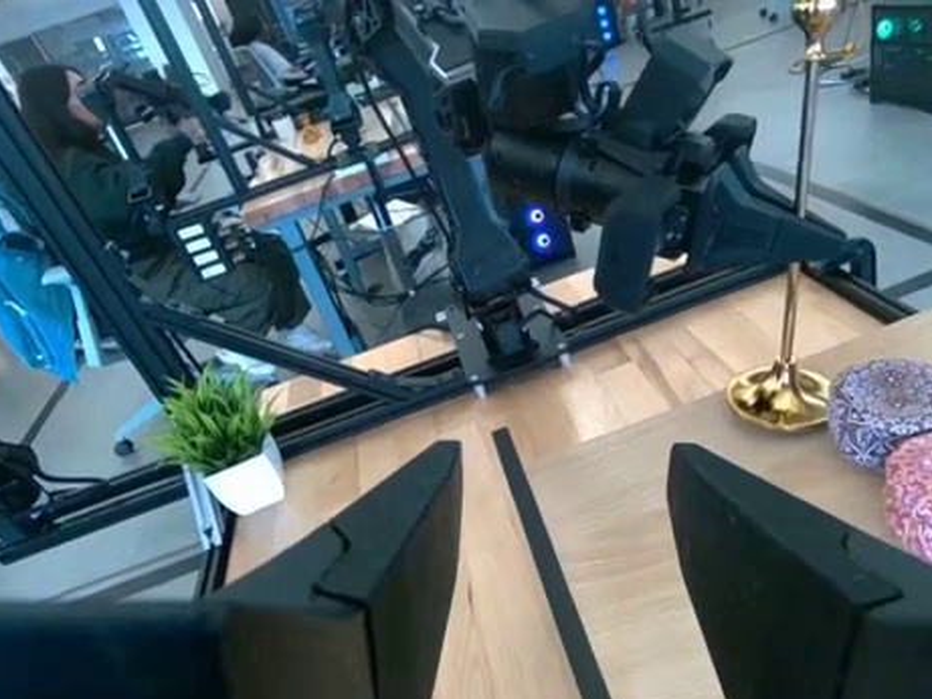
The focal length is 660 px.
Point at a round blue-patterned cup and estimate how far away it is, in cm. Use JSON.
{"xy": [892, 401], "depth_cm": 33.5}
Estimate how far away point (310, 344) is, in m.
2.609
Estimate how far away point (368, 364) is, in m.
0.908
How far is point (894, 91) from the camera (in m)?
3.318
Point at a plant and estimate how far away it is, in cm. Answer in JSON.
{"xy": [219, 431], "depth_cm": 64.7}
